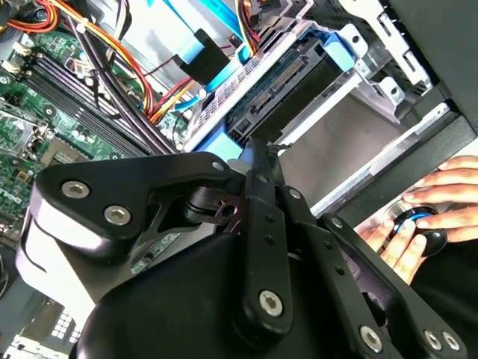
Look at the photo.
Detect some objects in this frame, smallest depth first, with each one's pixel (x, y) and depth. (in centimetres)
blue flat cable: [193, 47], 9.3 cm
orange wire bundle: [251, 40], 18.4 cm
blue flat cable: [243, 54], 20.6 cm
blue flat cable: [233, 66], 21.5 cm
orange wire bundle: [52, 20], 22.2 cm
orange wire bundle: [148, 103], 23.5 cm
orange wire bundle: [173, 96], 23.5 cm
blue flat cable: [184, 105], 24.4 cm
green motherboard: [35, 134], 29.4 cm

